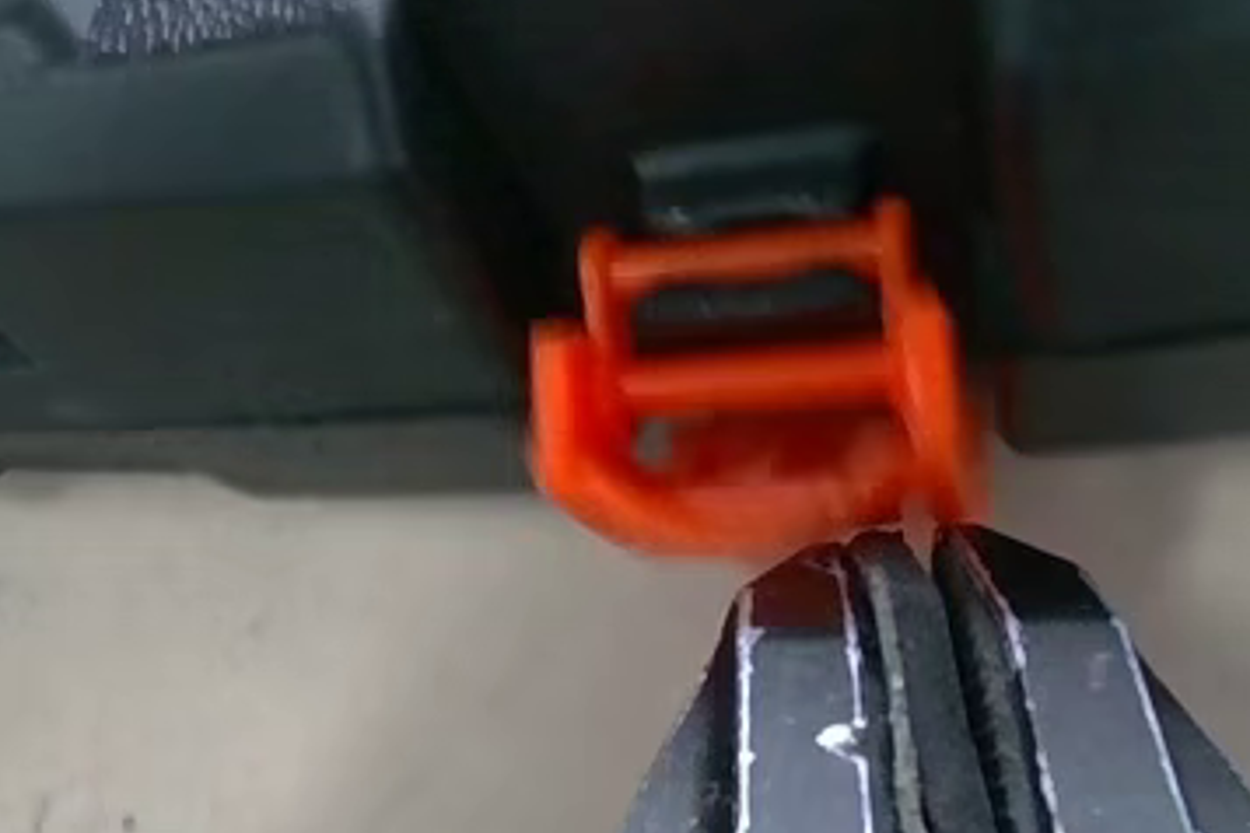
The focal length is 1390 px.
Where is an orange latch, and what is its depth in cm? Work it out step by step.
Position in the image: (740, 379)
Edge pixels: (533, 411), (961, 364)
Size in the image = sqrt((961 - 533)^2 + (411 - 364)^2) = 431 px
Real size ≈ 2.7 cm
Depth = focal length * real size / size in the image = 1390 * 2.7 / 431 = 8.7 cm
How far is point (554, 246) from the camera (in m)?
0.097
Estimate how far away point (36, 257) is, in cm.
8.6
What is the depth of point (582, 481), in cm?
8.6
